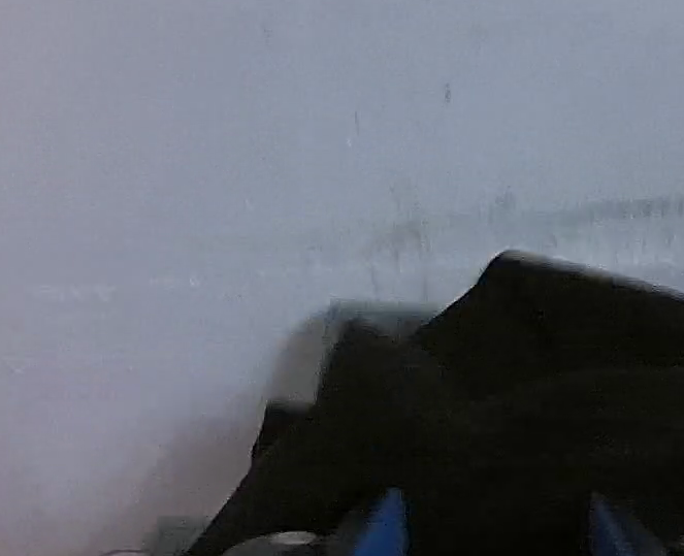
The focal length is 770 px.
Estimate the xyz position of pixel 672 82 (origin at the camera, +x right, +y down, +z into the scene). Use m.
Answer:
(0.087, -0.054, 0.188)

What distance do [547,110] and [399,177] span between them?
0.044 meters

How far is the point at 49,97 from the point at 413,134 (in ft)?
0.341

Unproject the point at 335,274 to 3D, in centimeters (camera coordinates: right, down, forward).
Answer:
(-0.2, -0.1, 21.9)

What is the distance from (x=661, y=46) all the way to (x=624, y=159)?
0.109 feet

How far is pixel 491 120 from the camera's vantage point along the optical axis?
19.7cm

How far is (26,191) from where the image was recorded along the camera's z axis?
21.5cm

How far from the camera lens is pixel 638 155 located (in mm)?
197

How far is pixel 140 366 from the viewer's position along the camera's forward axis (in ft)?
0.777

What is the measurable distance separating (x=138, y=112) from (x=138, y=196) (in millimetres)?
24

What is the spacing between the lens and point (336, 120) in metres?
0.200

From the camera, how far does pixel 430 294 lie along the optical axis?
8.61 inches

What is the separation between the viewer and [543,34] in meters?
0.186

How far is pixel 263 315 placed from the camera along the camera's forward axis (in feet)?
0.742
